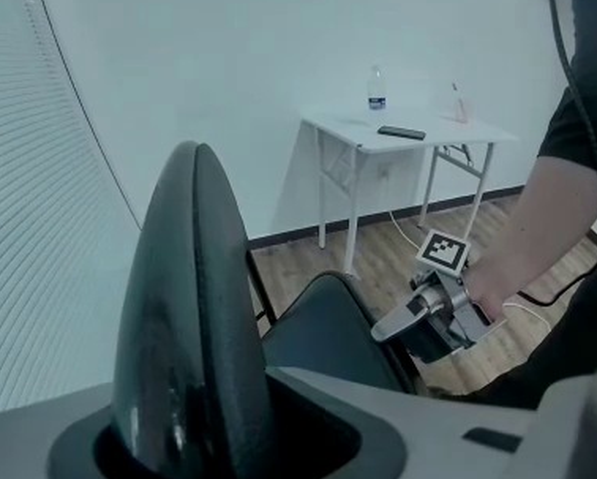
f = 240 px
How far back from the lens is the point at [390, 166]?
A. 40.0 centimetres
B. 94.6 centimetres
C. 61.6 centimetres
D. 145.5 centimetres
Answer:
D.
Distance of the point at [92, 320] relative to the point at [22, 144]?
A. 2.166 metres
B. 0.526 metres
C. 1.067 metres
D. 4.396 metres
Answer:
B.
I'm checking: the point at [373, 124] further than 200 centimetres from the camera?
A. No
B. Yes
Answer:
A.
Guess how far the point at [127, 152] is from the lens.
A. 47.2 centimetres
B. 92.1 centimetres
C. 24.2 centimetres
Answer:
B.
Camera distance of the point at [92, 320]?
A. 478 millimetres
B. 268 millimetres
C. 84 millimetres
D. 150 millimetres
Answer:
A.
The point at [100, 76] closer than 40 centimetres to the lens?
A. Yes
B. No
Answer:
B.
